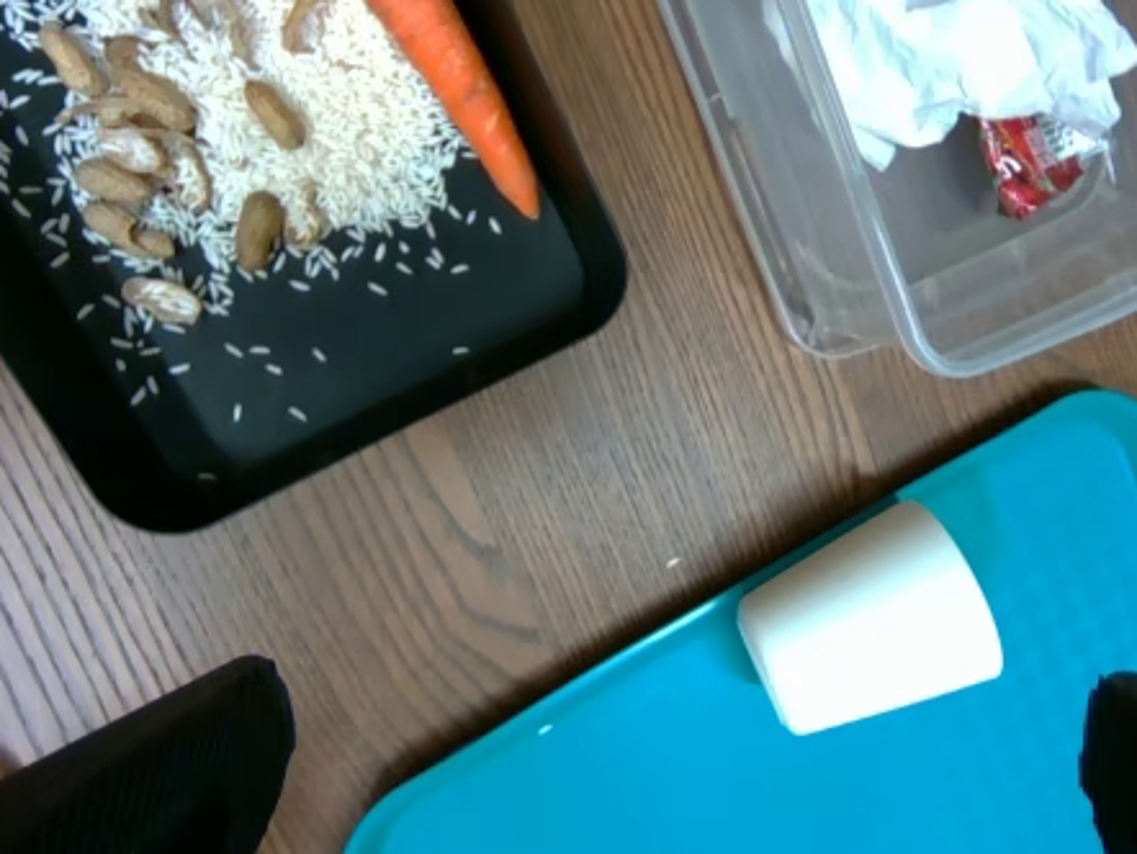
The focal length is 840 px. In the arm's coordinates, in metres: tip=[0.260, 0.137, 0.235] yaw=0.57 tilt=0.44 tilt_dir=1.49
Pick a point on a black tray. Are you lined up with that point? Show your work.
Black tray: at (176, 461)
Spot straight below the gripper: (512, 428)
Error right in the image: about -0.120 m
Error up in the image: about -0.009 m
Image right, in the arm's axes = (cos(yaw), sin(yaw)) = (cos(0.57), sin(0.57)) = (0.842, 0.540)
Image up, in the arm's axes = (-sin(yaw), cos(yaw)) = (-0.540, 0.842)
Move = error right * image right + error up * image up = -0.120 * (0.842, 0.540) + (-0.009) * (-0.540, 0.842) = (-0.096, -0.072) m
New position = tip + move = (0.260, 0.137) + (-0.096, -0.072) = (0.164, 0.065) m
Length of the move = sqrt((-0.096)^2 + (-0.072)^2) = 0.120 m
Lined up (within 0.02 m)? 0.120 >= 0.02, so no
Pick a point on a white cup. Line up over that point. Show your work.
White cup: at (868, 626)
Spot straight below the gripper: (512, 428)
Error right in the image: about 0.129 m
Error up in the image: about -0.072 m
Image right, in the arm's axes = (cos(yaw), sin(yaw)) = (cos(0.57), sin(0.57)) = (0.842, 0.540)
Image up, in the arm's axes = (-sin(yaw), cos(yaw)) = (-0.540, 0.842)
Move = error right * image right + error up * image up = 0.129 * (0.842, 0.540) + (-0.072) * (-0.540, 0.842) = (0.147, 0.009) m
New position = tip + move = (0.260, 0.137) + (0.147, 0.009) = (0.407, 0.146) m
Length of the move = sqrt(0.147^2 + 0.009^2) = 0.147 m
Lined up before moving (within 0.02 m)? 0.147 >= 0.02, so no
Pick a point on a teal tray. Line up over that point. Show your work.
Teal tray: at (649, 770)
Spot straight below the gripper: (512, 428)
Error right in the image: about 0.056 m
Error up in the image: about -0.150 m
Image right, in the arm's axes = (cos(yaw), sin(yaw)) = (cos(0.57), sin(0.57)) = (0.842, 0.540)
Image up, in the arm's axes = (-sin(yaw), cos(yaw)) = (-0.540, 0.842)
Move = error right * image right + error up * image up = 0.056 * (0.842, 0.540) + (-0.150) * (-0.540, 0.842) = (0.128, -0.096) m
New position = tip + move = (0.260, 0.137) + (0.128, -0.096) = (0.388, 0.041) m
Length of the move = sqrt(0.128^2 + (-0.096)^2) = 0.160 m
Lined up before moving (within 0.02 m)? 0.160 >= 0.02, so no
